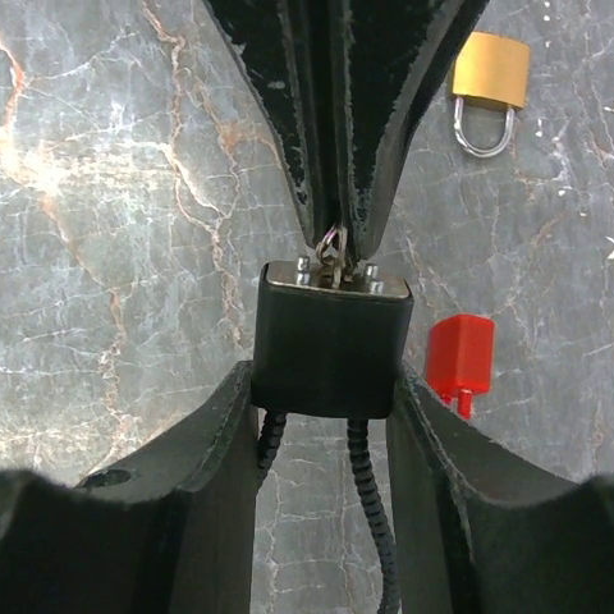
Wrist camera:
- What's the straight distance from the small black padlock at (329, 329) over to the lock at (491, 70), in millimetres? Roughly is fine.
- 195 millimeters
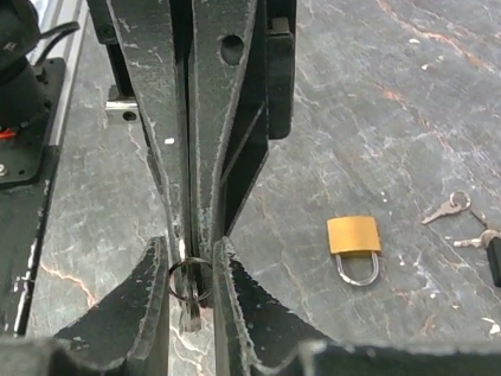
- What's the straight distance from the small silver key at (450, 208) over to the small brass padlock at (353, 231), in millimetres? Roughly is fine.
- 85 millimeters
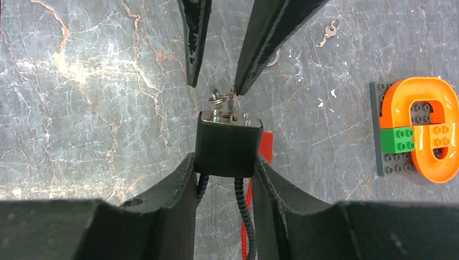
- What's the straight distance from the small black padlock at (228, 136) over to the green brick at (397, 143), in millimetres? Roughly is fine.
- 276 millimeters
